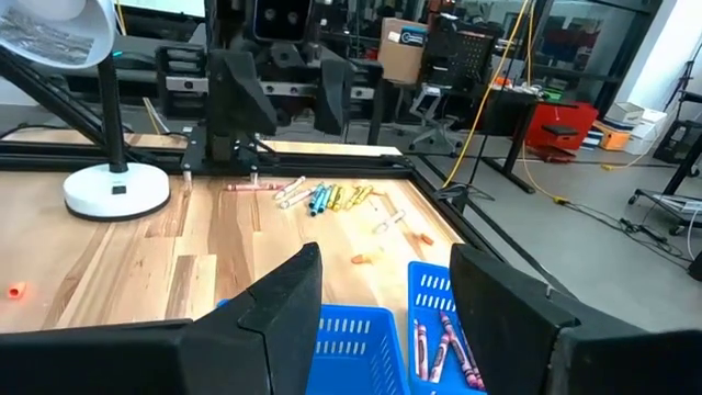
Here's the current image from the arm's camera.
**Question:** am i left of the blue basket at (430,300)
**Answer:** Yep

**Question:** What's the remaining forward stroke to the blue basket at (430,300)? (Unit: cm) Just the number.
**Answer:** 24.3

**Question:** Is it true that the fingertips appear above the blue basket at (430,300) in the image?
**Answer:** Yep

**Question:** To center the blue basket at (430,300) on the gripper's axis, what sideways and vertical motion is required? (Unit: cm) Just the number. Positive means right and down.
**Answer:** 7.2, 19.7

